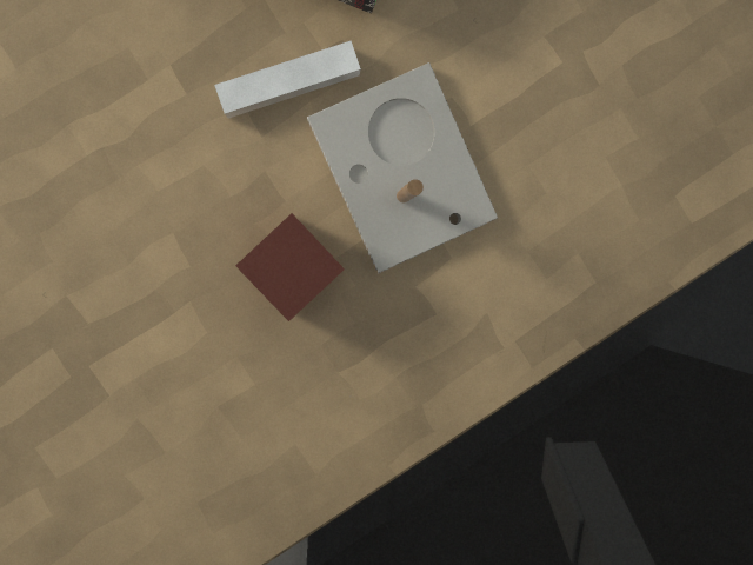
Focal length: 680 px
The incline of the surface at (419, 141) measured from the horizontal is 0°.
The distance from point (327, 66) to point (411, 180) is 0.09 meters.
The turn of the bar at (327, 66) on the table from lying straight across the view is 19°.
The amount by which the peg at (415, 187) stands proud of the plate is 0.05 meters.
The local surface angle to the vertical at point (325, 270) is 90°.
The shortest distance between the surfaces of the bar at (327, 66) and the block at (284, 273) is 0.07 meters.
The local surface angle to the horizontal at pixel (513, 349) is 0°.
